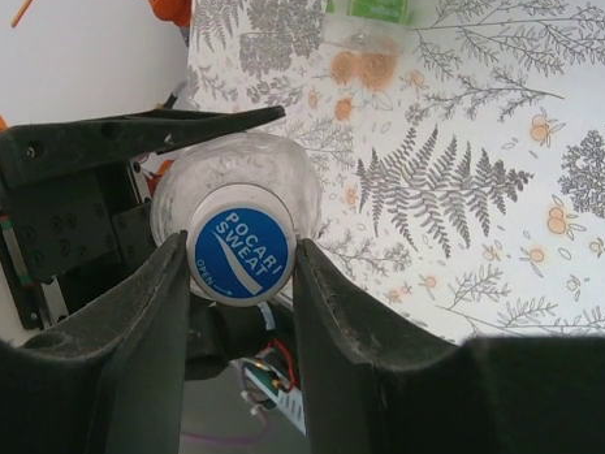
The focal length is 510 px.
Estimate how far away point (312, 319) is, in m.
0.107
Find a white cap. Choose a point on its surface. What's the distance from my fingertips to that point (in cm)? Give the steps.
Where the fingertips would meet: at (243, 246), depth ≈ 14.9 cm
White cap: at (242, 237), depth ≈ 13.1 cm
Forward = object depth − fingertip depth = 13.1 − 14.9 = -1.8 cm
Right of the fingertips ≈ 0.0 cm
Down from the fingertips ≈ -0.4 cm
Straight-line distance = √(forward² + right² + down²) = √((-1.8)² + 0.0² + (-0.4)²) = 1.8 cm
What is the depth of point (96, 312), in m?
0.088
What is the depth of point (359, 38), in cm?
38.8
